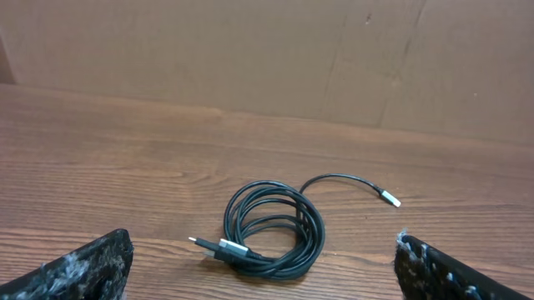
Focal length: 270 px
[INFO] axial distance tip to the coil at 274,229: 7.0 in
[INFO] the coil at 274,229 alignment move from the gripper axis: Right by 0.3 in, down by 6.0 in
